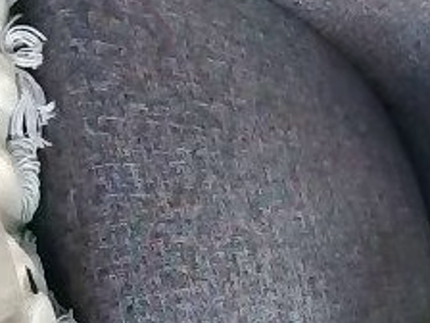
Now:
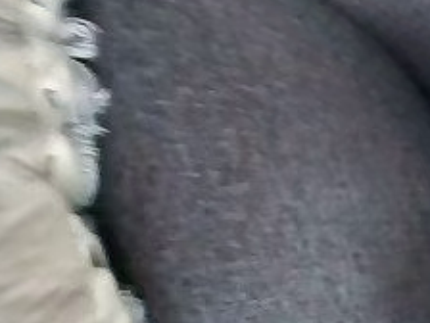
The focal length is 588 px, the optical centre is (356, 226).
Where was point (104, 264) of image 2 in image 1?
[42, 289]
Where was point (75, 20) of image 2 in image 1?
[22, 27]
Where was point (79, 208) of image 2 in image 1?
[18, 226]
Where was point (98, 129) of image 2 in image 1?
[43, 142]
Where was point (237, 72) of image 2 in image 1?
[194, 87]
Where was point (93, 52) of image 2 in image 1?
[40, 62]
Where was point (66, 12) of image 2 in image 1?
[12, 19]
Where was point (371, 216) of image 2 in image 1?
[328, 237]
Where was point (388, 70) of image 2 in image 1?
[353, 85]
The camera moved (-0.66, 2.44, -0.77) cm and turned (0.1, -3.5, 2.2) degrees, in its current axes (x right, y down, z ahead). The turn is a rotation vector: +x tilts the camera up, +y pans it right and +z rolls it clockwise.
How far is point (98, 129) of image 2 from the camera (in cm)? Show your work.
In image 1: (43, 142)
Lens distortion: small
Corrected for the turn = (43, 142) rotated by (-0.1, 3.5, -2.2) degrees = (85, 157)
Parallax in y = 157 - 129 = 28 px
Pixels from centre = 157 - 226 = -69 px
Depth = (focal length × move down - pixels from centre × move ahead) / parallax = (588 × 2.44 - (-69) × (-0.77)) / 28 = (1434.72 - 53.13) / 28 = 1381.59 / 28 = 49.3 cm
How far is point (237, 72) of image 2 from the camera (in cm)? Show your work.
In image 1: (194, 87)
Lens distortion: small
Corrected for the turn = (194, 87) rotated by (-0.1, 3.5, -2.2) degrees = (227, 96)
Parallax in y = 96 - 72 = 24 px
Pixels from centre = 96 - 226 = -130 px
Depth = (focal length × move down - pixels from centre × move ahead) / parallax = (588 × 2.44 - (-130) × (-0.77)) / 24 = (1434.72 - 100.1) / 24 = 1334.62 / 24 = 55.6 cm
